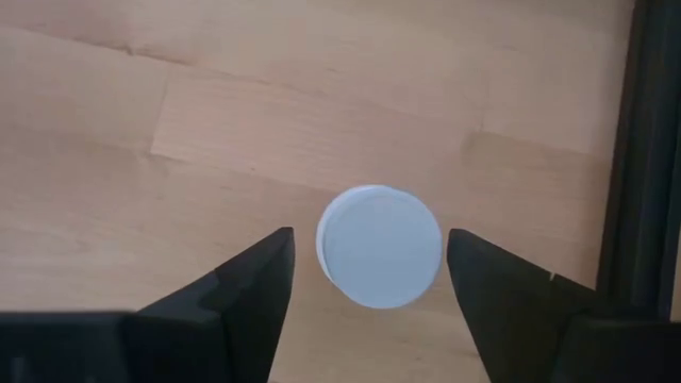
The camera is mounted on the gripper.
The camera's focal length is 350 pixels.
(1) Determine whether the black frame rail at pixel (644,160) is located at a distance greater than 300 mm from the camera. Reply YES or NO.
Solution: NO
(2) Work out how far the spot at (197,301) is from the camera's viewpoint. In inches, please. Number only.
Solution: 2.4
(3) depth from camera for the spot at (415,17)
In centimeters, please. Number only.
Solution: 18.6
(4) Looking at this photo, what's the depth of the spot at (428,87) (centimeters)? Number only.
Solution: 18.3
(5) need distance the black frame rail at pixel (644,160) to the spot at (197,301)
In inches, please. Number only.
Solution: 8.3
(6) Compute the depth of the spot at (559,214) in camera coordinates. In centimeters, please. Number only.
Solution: 18.0
